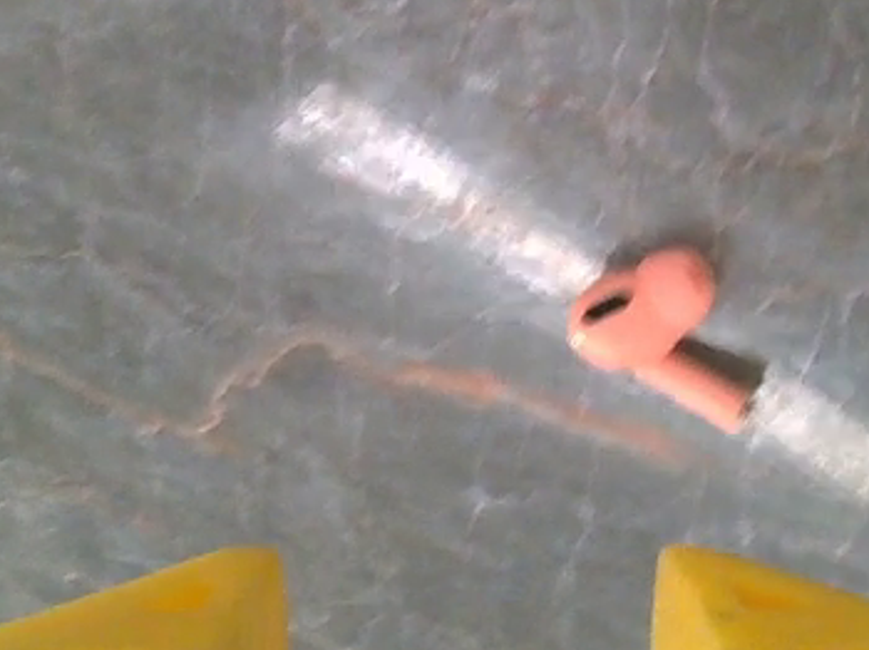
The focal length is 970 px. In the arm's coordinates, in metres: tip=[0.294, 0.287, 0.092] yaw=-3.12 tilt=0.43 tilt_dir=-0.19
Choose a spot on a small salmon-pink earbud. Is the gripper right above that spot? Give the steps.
Small salmon-pink earbud: pixel (631, 321)
Going straight down, the gripper lands at: (640, 324)
Gap right in the picture ≈ -0.001 m
Gap up in the picture ≈ 0.001 m
Picture right, in the arm's axes = (cos(yaw), sin(yaw)) = (cos(-3.12), sin(-3.12)) = (-1.000, -0.022)
Picture up, in the arm's axes = (-sin(yaw), cos(yaw)) = (0.022, -1.000)
Move = gap right * picture right + gap up * picture up = -0.001 * (-1.000, -0.022) + 0.001 * (0.022, -1.000) = (0.001, -0.001) m
New position = tip + move = (0.294, 0.287) + (0.001, -0.001) = (0.295, 0.286) m
Length of the move = sqrt(0.001^2 + (-0.001)^2) = 0.001 m
Lined up (within 0.02 m)? 0.001 < 0.02, so yes
